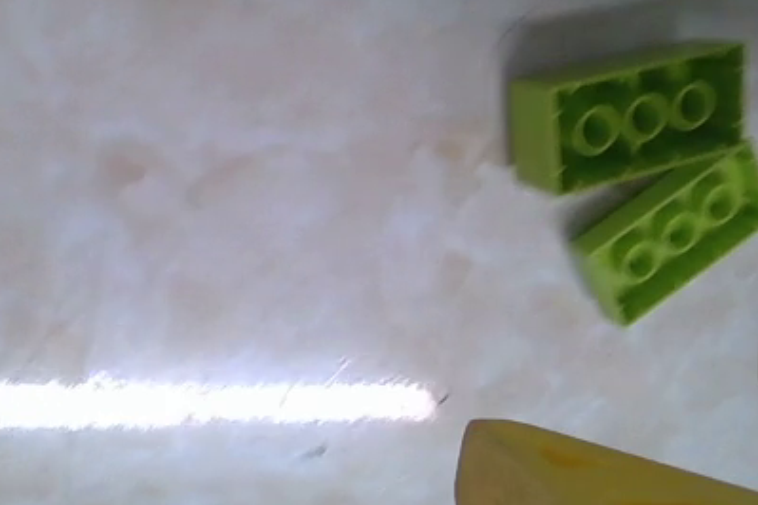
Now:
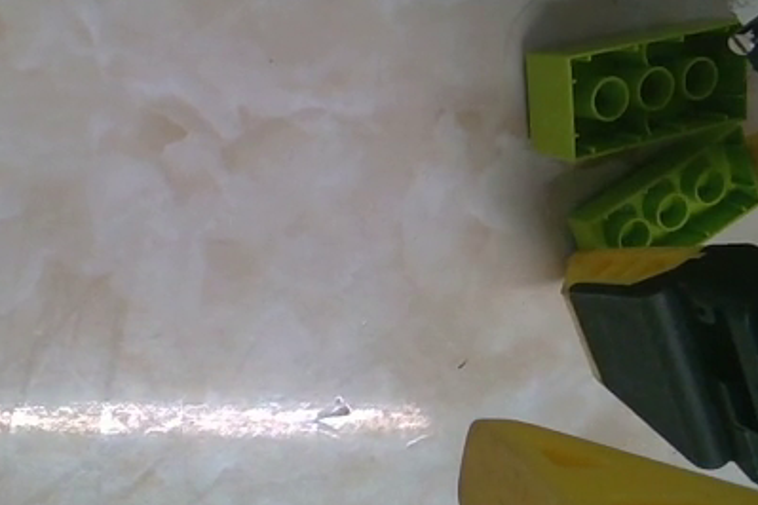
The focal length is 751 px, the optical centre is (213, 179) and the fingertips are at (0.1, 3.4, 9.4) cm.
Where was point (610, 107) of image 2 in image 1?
[598, 138]
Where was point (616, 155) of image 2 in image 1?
[604, 187]
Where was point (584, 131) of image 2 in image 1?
[570, 163]
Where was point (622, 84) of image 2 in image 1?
[608, 115]
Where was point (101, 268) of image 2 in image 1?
[60, 315]
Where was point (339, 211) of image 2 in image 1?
[310, 249]
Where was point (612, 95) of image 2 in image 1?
[599, 127]
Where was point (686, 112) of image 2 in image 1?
[680, 141]
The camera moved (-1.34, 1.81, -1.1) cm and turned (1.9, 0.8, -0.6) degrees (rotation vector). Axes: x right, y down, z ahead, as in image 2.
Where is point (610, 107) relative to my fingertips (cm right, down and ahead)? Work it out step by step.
Match in image 1: (598, 138)
Lens distortion: small
Corrected for the turn = (598, 138) rotated by (-1.9, -0.8, 0.6) degrees = (585, 167)
Disparity in y = 167 - 107 = 60 px
Pixels from centre = 167 - 179 = -12 px
Depth = (focal length * move down - pixels from centre * move ahead) / disparity = (751 * 1.81 - (-12) * (-1.1)) / 60 = (1359.31 - 13.2) / 60 = 1346.11 / 60 = 22.4 cm
Right of the camera = (x - centre x) * depth / focal length = (610 - 213) * 22.4 / 751 = 11.8 cm
Down from the camera = (y - centre y) * depth / focal length = (107 - 179) * 22.4 / 751 = -2.1 cm
Offset = (right, down, depth) - fingertips = (11.8, -2.1, 22.4) - (0.1, 3.4, 9.4) = (11.7, -5.5, 13.0) cm
Between the fingers? no
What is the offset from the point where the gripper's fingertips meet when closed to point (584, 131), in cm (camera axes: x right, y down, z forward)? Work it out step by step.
Match in image 1: (570, 163)
Lens distortion: small
Corrected for the turn = (570, 163) rotated by (-1.9, -0.8, 0.6) degrees = (557, 192)
Disparity in y = 192 - 131 = 61 px
Pixels from centre = 192 - 179 = 13 px
Depth = (focal length * move down - pixels from centre * move ahead) / disparity = (751 * 1.81 - 13 * (-1.1)) / 61 = (1359.31 - (-14.3)) / 61 = 1373.61 / 61 = 22.5 cm
Right of the camera = (x - centre x) * depth / focal length = (584 - 213) * 22.5 / 751 = 11.1 cm
Down from the camera = (y - centre y) * depth / focal length = (131 - 179) * 22.5 / 751 = -1.4 cm
Offset = (right, down, depth) - fingertips = (11.1, -1.4, 22.5) - (0.1, 3.4, 9.4) = (11.0, -4.8, 13.1) cm
Between the fingers? no
